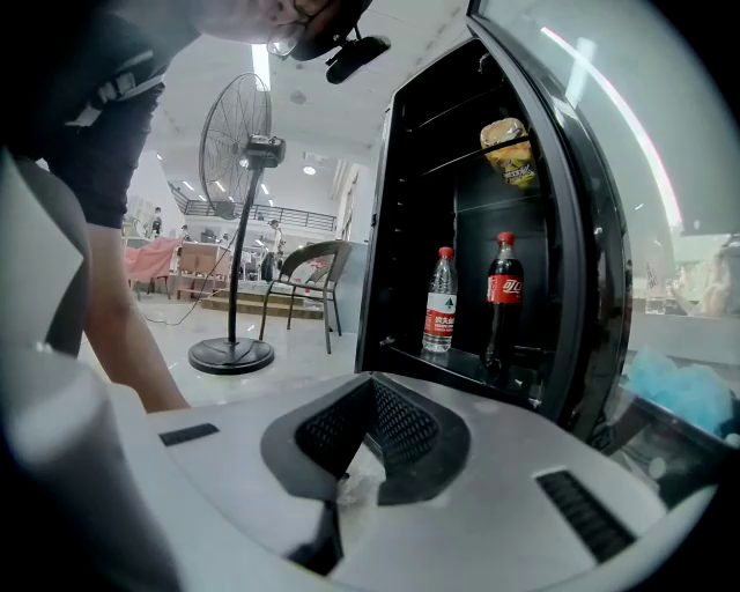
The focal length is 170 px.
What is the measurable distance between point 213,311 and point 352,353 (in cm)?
171.7

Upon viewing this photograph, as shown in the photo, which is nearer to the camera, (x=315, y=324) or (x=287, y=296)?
(x=315, y=324)

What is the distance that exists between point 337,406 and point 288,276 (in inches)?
41.22

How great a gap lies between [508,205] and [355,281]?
1333 mm

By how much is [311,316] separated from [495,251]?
78.14 inches

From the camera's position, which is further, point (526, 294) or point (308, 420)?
point (526, 294)

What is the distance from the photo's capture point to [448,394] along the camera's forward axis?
0.262 ft

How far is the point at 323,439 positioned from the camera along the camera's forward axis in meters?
0.066

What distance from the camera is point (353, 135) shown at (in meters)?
2.557

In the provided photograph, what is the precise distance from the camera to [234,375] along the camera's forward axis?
52.4 centimetres

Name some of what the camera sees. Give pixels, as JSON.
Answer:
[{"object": "fridge door", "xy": [601, 175]}]

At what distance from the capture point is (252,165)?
0.675 meters

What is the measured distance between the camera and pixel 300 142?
2.389 metres

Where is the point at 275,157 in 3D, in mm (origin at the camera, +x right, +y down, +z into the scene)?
(-513, -686, 694)

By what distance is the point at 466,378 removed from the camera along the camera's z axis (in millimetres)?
230

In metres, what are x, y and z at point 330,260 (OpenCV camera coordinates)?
(-0.344, -0.228, 1.292)

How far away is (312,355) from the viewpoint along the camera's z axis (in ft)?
2.984

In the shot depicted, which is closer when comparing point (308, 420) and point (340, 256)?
point (308, 420)
